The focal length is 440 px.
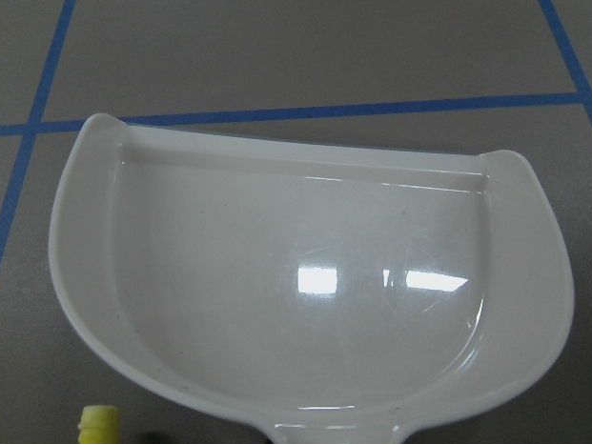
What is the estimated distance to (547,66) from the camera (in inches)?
12.67

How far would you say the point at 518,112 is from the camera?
304 mm

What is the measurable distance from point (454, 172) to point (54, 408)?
10.34 inches

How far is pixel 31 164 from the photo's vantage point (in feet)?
1.002

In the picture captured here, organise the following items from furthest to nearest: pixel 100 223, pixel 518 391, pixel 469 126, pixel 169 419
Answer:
pixel 469 126 → pixel 100 223 → pixel 169 419 → pixel 518 391

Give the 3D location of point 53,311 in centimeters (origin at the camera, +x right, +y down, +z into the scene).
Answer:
(-14.0, 5.2, 25.7)

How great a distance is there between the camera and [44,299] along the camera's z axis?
0.260m

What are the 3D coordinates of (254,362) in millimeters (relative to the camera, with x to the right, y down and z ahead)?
(-22, 74, 233)

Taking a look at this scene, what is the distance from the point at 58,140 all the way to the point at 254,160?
0.146 m

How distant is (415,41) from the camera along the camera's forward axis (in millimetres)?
339

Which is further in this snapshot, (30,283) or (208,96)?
(208,96)

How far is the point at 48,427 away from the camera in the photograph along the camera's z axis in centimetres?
22.8

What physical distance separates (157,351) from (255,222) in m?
0.090

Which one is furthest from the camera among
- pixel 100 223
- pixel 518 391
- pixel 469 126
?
pixel 469 126

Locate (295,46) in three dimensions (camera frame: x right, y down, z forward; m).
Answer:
(-0.001, -0.136, 0.342)

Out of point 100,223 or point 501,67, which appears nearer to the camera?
point 100,223

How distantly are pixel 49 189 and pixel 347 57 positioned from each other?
231 mm

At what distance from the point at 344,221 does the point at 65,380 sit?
178 millimetres

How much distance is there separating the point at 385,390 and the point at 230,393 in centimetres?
7.9

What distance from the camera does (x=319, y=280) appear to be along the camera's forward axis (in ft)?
0.825

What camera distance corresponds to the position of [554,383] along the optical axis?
226 millimetres

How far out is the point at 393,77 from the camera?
0.324 meters
